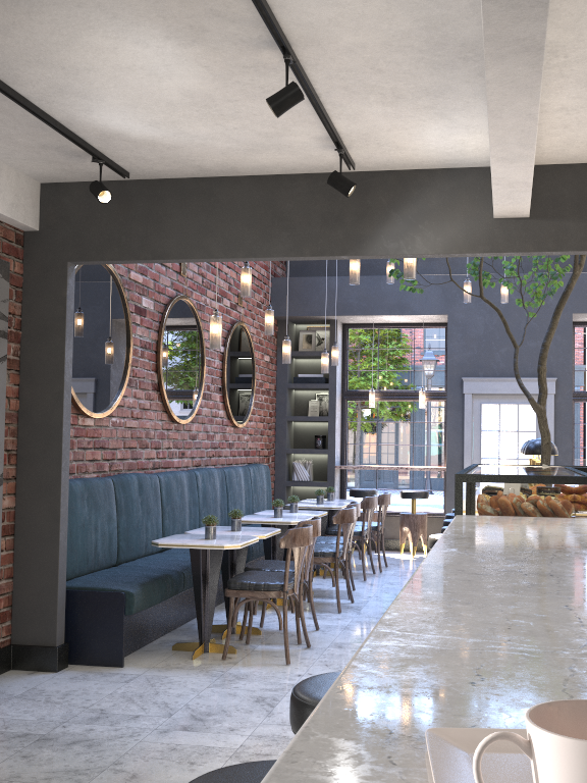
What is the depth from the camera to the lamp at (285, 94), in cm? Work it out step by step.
Opposite edges: (290, 58), (269, 106)
True span parallel to the image plane ≈ 21.3 cm
Apparent span = √((290 - 269)² + (106 - 58)²) = 52 px
Focal length ≈ 900 px
Depth = focal length × true span / apparent span = 900 × 21.3 / 52 = 368.7 cm
